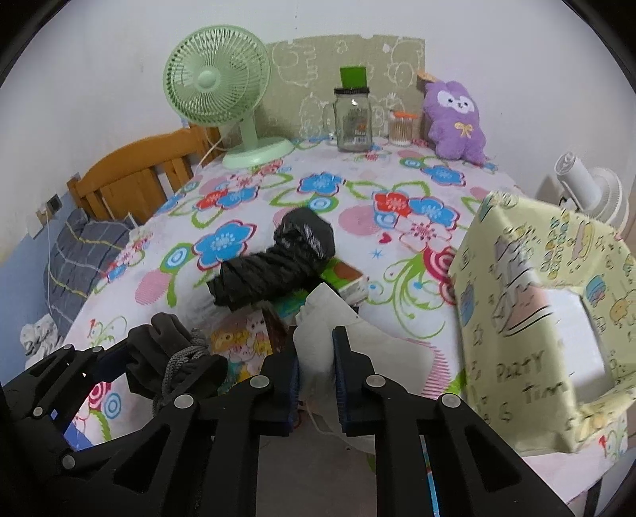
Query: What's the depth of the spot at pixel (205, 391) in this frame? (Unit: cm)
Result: 10.0
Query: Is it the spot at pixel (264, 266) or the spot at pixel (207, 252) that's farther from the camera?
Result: spot at pixel (207, 252)
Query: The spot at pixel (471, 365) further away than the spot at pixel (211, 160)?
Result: no
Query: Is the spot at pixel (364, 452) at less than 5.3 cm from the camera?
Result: no
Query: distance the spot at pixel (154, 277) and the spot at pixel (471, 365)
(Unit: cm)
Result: 33.7
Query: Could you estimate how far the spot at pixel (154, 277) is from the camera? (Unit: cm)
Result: 26.0
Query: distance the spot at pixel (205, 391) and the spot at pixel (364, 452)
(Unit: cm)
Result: 10.2
